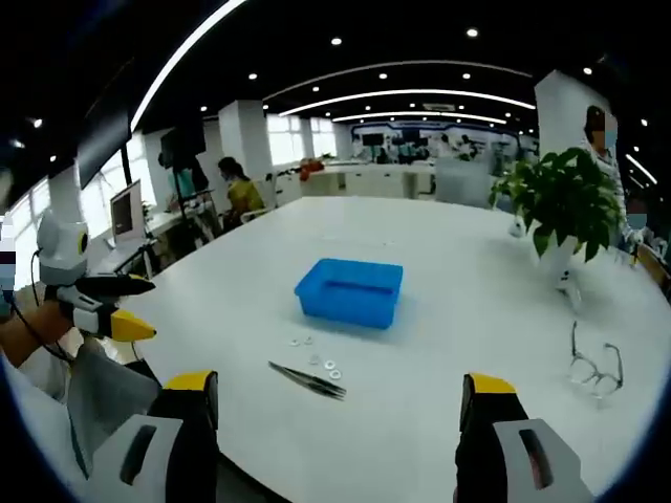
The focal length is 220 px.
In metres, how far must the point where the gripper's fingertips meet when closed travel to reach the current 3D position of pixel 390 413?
0.150

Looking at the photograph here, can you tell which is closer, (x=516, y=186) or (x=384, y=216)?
(x=516, y=186)

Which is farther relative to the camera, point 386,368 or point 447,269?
point 447,269

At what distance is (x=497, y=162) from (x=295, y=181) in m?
3.068

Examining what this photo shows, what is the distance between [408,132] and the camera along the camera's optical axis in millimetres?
4593

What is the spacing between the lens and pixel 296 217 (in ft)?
3.044

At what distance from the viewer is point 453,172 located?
1.415 meters

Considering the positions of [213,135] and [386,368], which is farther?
[213,135]

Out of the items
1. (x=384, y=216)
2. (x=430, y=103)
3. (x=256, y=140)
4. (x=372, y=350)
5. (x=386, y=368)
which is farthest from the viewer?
(x=430, y=103)

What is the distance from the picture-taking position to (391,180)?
253.2 cm

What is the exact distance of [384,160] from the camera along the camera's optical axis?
16.631 ft

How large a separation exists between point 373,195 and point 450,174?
1.384m

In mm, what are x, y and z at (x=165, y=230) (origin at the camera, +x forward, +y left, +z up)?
(1550, 1585, 338)

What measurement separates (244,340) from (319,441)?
21.3 centimetres

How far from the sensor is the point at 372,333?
0.329 meters

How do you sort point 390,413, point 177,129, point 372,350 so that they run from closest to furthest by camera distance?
point 390,413 → point 372,350 → point 177,129

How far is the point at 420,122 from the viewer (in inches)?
178.24

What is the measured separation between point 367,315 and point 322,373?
0.111 metres

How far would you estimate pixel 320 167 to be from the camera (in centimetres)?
316.6

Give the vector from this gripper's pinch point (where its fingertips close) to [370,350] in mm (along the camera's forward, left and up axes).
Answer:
(176, -43, -59)

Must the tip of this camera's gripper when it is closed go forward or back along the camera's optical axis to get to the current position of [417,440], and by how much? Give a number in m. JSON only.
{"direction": "forward", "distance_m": 0.048}

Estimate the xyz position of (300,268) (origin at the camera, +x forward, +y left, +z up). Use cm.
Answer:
(52.7, 9.1, -0.5)

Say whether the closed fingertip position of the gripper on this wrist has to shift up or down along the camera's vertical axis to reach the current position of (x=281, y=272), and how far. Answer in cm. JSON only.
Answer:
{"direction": "up", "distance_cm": 4.7}

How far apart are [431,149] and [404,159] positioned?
76.8 centimetres

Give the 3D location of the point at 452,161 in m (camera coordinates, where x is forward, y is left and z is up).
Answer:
(1.400, -0.880, 0.810)

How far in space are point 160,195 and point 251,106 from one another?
242.6 cm

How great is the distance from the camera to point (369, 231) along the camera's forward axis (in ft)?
2.299
